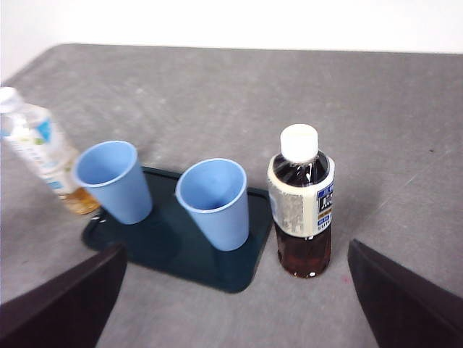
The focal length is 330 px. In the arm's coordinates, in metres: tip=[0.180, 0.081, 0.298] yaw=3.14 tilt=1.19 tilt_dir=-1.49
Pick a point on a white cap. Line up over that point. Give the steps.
White cap: pixel (298, 138)
Going straight down, the gripper lands: below the image
Error right in the image ≈ 0.037 m
Error up in the image ≈ 0.142 m
Image right, in the arm's axes = (cos(yaw), sin(yaw)) = (cos(3.14), sin(3.14)) = (-1.000, 0.002)
Image up, in the arm's axes = (-sin(yaw), cos(yaw)) = (-0.002, -1.000)
Move = error right * image right + error up * image up = 0.037 * (-1.000, 0.002) + 0.142 * (-0.002, -1.000) = (-0.037, -0.142) m
New position = tip + move = (0.180, 0.081) + (-0.037, -0.142) = (0.143, -0.061) m
Length of the move = sqrt((-0.037)^2 + (-0.142)^2) = 0.147 m
Lined up already (within 0.02 m)? 0.147 >= 0.02, so no
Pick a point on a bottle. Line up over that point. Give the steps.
Bottle: pixel (301, 172)
Going straight down, the gripper lands: below the image
Error right in the image ≈ 0.036 m
Error up in the image ≈ 0.132 m
Image right, in the arm's axes = (cos(yaw), sin(yaw)) = (cos(3.14), sin(3.14)) = (-1.000, 0.002)
Image up, in the arm's axes = (-sin(yaw), cos(yaw)) = (-0.002, -1.000)
Move = error right * image right + error up * image up = 0.036 * (-1.000, 0.002) + 0.132 * (-0.002, -1.000) = (-0.036, -0.132) m
New position = tip + move = (0.180, 0.081) + (-0.036, -0.132) = (0.144, -0.051) m
Length of the move = sqrt((-0.036)^2 + (-0.132)^2) = 0.137 m
Lined up already (within 0.02 m)? 0.137 >= 0.02, so no
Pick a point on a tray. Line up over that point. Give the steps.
Tray: pixel (166, 243)
Going straight down, the gripper lands: below the image
Error right in the image ≈ -0.152 m
Error up in the image ≈ 0.192 m
Image right, in the arm's axes = (cos(yaw), sin(yaw)) = (cos(3.14), sin(3.14)) = (-1.000, 0.002)
Image up, in the arm's axes = (-sin(yaw), cos(yaw)) = (-0.002, -1.000)
Move = error right * image right + error up * image up = -0.152 * (-1.000, 0.002) + 0.192 * (-0.002, -1.000) = (0.152, -0.192) m
New position = tip + move = (0.180, 0.081) + (0.152, -0.192) = (0.332, -0.111) m
Length of the move = sqrt(0.152^2 + (-0.192)^2) = 0.245 m
Lined up already (within 0.02 m)? 0.245 >= 0.02, so no
